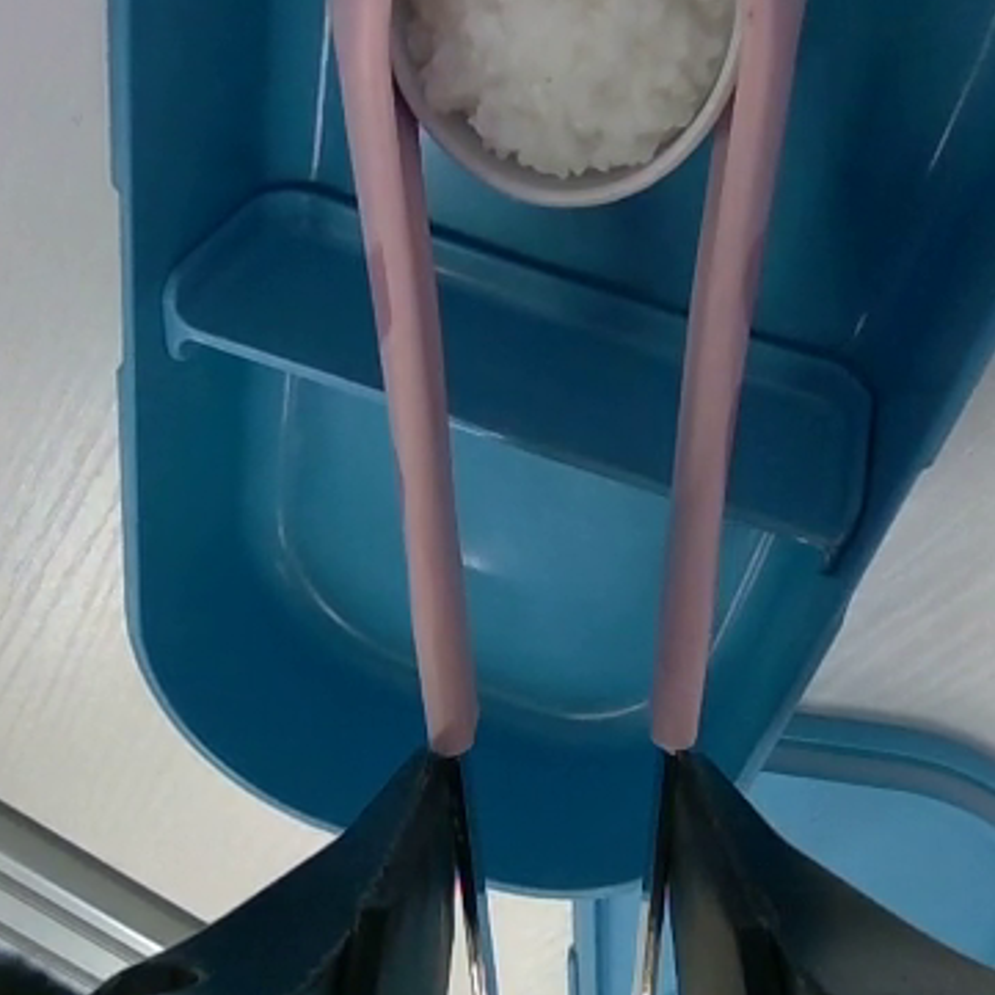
Picture this frame reflected across its horizontal center line. On which side of the lid located at (x=899, y=831), right or left, does the divider located at (x=511, y=367) land?
Left
If the image were flipped so that up becomes down, which side of the lid located at (x=899, y=831) would the divider located at (x=511, y=367) be on, left or right?
Left
Sorting the divider located at (x=511, y=367) and the lid located at (x=899, y=831) by pixel row counted from the top, smallest first, which ends up first in the list: the lid located at (x=899, y=831) or the divider located at (x=511, y=367)?
The divider
